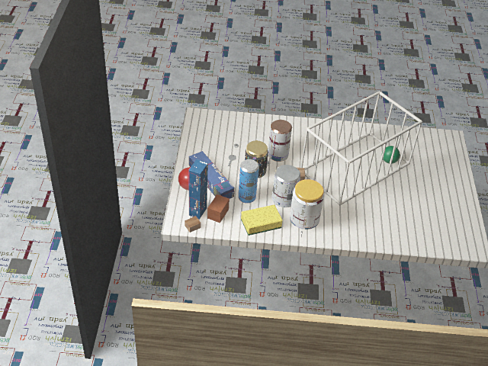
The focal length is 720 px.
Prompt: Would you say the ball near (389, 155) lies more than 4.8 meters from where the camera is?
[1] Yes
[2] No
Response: 2

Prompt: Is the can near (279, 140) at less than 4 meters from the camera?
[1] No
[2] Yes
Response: 2

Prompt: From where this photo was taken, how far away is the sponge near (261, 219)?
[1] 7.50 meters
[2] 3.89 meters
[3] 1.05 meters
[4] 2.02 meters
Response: 4

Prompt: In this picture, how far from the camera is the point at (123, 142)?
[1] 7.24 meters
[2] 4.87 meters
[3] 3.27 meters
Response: 3

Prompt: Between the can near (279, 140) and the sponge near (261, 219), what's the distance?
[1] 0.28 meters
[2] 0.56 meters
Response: 1

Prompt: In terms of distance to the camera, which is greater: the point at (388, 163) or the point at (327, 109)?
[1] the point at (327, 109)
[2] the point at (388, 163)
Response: 1

